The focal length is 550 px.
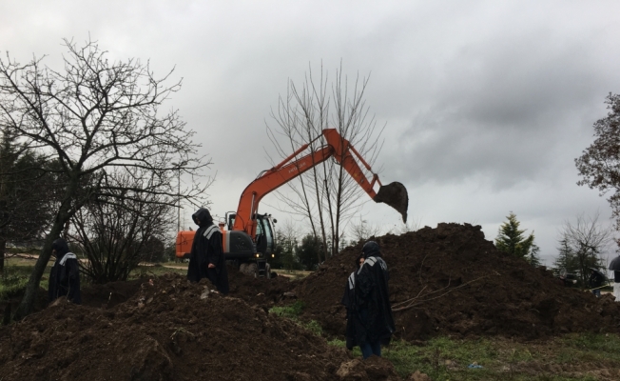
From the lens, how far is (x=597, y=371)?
7270 mm

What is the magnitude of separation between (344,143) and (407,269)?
3.41 m

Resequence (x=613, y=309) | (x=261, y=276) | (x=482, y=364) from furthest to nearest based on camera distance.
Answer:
(x=261, y=276) → (x=613, y=309) → (x=482, y=364)

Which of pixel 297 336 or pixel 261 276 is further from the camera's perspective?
pixel 261 276

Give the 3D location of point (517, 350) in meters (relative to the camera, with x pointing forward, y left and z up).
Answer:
(8.58, -3.23, -2.49)

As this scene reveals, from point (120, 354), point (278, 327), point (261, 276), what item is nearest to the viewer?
point (120, 354)

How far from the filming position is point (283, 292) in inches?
517

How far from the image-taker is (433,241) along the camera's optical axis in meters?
13.0

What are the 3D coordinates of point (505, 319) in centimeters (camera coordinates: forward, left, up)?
(1006, -357, -235)

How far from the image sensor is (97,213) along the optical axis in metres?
12.2

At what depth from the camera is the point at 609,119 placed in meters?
23.6

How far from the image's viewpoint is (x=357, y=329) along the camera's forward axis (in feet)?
22.3

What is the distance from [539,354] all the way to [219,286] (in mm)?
5007

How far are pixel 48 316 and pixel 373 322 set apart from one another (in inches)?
148

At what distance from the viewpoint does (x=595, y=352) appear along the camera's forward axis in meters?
8.73

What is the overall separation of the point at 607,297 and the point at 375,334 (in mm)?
8063

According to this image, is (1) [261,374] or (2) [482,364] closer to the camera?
(1) [261,374]

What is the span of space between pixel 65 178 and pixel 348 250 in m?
6.59

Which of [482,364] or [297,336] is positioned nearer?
[297,336]

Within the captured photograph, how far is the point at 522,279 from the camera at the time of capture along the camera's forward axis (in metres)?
12.0

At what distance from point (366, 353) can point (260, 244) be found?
11.1 m

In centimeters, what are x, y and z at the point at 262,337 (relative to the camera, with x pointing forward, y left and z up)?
(555, 47, -148)

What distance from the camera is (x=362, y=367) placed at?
17.8ft
